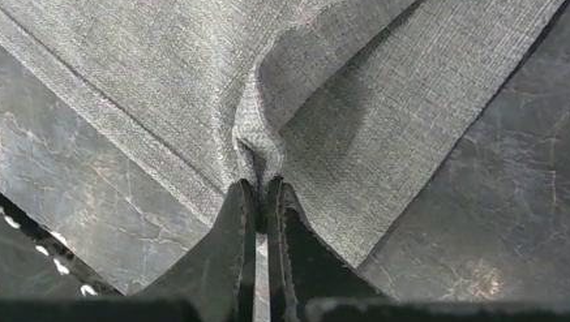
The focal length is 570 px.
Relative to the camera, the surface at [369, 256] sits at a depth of 0.172 metres.
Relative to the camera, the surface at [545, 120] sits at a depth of 0.139 metres.
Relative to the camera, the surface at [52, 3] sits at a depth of 0.202 metres.
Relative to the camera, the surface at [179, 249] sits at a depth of 0.208 metres.
